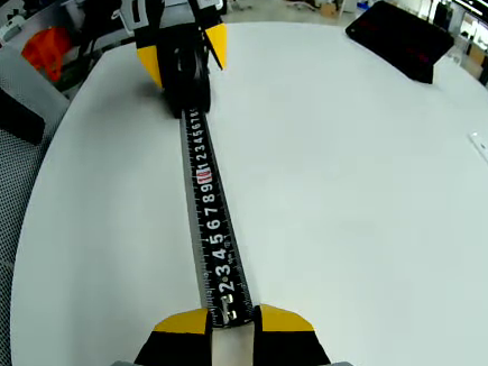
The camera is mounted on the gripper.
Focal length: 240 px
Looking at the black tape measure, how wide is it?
~2.5 cm.
